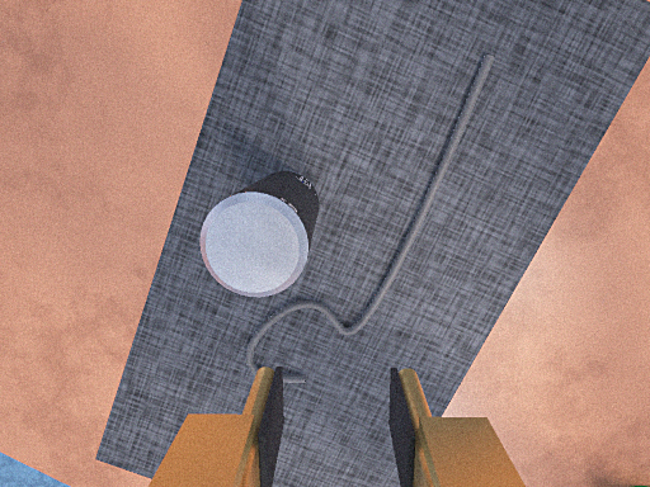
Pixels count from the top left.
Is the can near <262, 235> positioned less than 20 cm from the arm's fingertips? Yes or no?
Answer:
yes
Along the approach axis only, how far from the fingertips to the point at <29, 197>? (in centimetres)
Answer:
20.4 cm
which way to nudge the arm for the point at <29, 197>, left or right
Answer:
left
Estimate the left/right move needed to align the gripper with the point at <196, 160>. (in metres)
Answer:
0.110 m left
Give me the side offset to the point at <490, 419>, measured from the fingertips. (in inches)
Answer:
5.6 in right
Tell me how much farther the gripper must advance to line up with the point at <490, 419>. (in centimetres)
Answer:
20.8 cm
